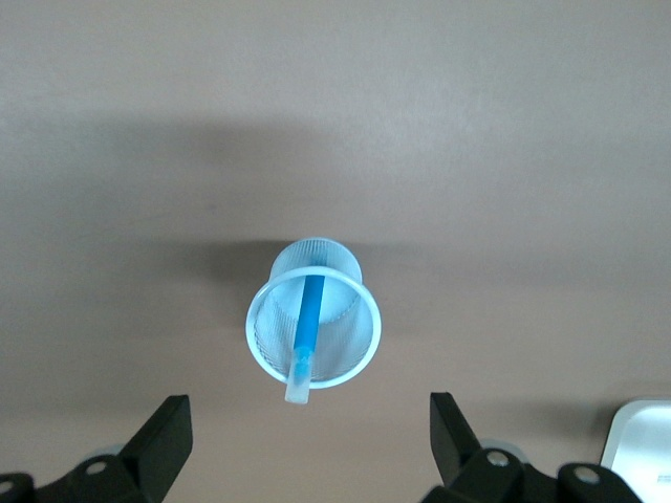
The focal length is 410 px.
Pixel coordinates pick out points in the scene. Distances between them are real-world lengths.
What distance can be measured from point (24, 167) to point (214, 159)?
151 millimetres

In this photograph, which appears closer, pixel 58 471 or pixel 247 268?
pixel 247 268

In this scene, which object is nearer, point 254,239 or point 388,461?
point 254,239

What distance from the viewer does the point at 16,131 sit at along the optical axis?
313 mm

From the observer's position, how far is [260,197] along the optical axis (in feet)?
1.112

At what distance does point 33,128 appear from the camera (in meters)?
0.313

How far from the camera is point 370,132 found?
1.077 ft

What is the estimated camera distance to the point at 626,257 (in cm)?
37.4

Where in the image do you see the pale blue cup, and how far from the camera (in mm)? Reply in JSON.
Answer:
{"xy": [312, 326], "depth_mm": 290}

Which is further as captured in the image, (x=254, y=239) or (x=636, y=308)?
(x=636, y=308)

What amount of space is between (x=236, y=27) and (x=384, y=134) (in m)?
0.137

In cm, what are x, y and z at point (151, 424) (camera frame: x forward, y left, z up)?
(12.6, 5.8, -5.4)

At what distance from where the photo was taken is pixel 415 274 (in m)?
0.368

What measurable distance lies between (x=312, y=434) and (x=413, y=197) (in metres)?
0.258

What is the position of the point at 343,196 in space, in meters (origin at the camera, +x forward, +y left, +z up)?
(0.343, -0.005, 0.048)

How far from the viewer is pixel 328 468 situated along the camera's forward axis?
0.427 m

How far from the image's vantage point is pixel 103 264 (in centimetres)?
34.8

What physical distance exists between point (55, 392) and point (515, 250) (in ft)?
1.475
